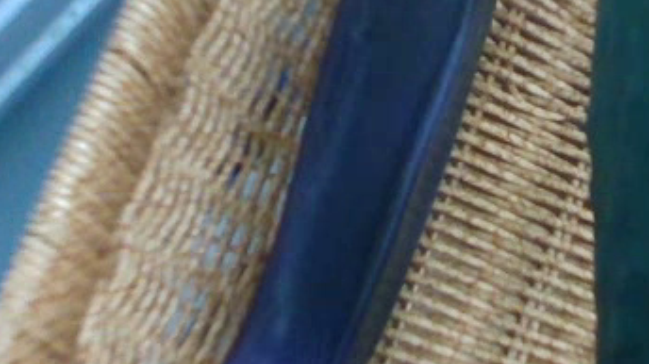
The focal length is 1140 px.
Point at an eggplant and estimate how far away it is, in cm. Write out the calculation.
Position in the image: (332, 253)
Edge pixels: (272, 250), (397, 294)
Apparent span = √((397 - 272)² + (294 - 250)²) = 133 px
Physical span ≈ 3.3 cm
Distance = focal length · physical span / apparent span = 1140 · 3.3 / 133 = 28.3 cm
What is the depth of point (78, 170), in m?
0.252
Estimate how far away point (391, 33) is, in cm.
28.7
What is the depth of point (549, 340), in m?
0.303
